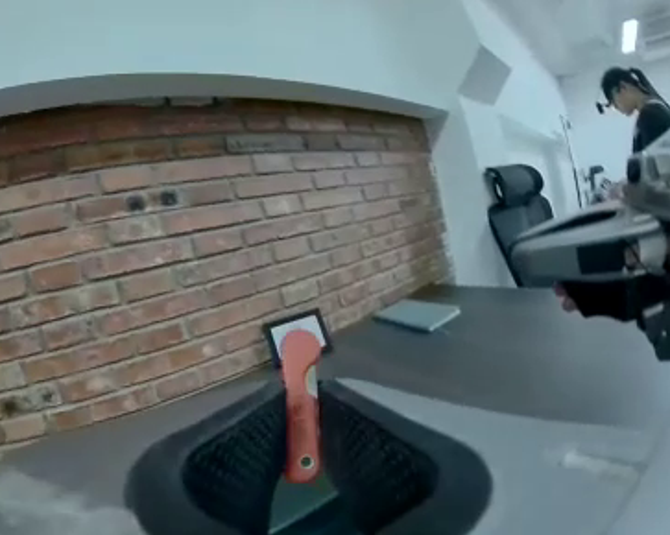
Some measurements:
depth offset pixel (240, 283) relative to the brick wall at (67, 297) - 9.3 inches
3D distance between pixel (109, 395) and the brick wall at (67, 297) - 8.7 inches
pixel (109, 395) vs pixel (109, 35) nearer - pixel (109, 35)
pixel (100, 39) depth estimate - 11.8 inches
